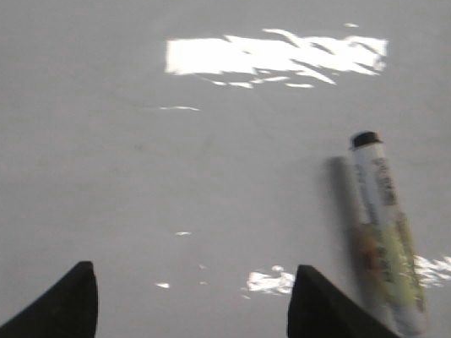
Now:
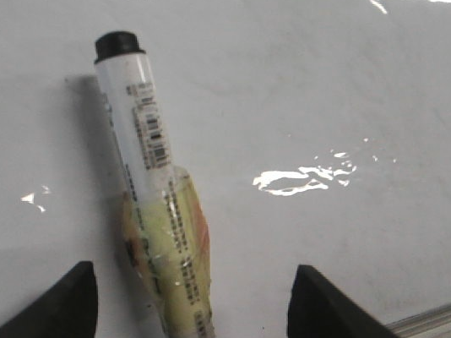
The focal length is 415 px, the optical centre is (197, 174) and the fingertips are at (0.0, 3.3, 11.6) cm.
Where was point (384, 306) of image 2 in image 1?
out of view
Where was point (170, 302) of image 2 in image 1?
[398, 286]
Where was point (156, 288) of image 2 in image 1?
[387, 278]
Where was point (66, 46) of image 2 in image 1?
[327, 141]
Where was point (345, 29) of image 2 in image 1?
out of view
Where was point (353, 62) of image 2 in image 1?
out of view
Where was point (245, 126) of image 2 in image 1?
[435, 185]
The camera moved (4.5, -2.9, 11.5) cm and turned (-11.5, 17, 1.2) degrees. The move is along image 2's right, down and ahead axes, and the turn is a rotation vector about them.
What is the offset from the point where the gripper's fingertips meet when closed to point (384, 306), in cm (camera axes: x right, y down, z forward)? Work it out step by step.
In image 1: out of view, so can't triangulate
Depth ≈ 21.3 cm
Right of the camera = (x - centre x) * depth / focal length = (384 - 197) * 21.3 / 415 = 9.6 cm
Down from the camera = (y - centre y) * depth / focal length = (306 - 174) * 21.3 / 415 = 6.8 cm
From the fingertips = (right, down, depth) - fingertips = (9.6, 6.8, 21.3) - (0.0, 3.3, 11.6) = (9.6, 3.5, 9.7) cm
Between the fingers? no
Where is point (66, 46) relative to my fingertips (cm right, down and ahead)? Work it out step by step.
In image 1: (327, 141)
Lens distortion: small
Without the rotation = (327, 141) rotated by (11.5, -17, -1.2) degrees = (200, 56)
Disparity in x = 200 - 66 = 134 px
Pixels from centre = 200 - 197 = 3 px
Depth = (focal length * move right - pixels from centre * move ahead) / disparity = (415 * 4.5 - 3 * 11.5) / 134 = (1867.5 - 34.5) / 134 = 1833 / 134 = 13.7 cm
Right of the camera = (x - centre x) * depth / focal length = (66 - 197) * 13.7 / 415 = -4.3 cm
Down from the camera = (y - centre y) * depth / focal length = (46 - 174) * 13.7 / 415 = -4.2 cm
From the fingertips = (right, down, depth) - fingertips = (-4.3, -4.2, 13.7) - (0.0, 3.3, 11.6) = (-4.3, -7.5, 2.1) cm
Between the fingers? no
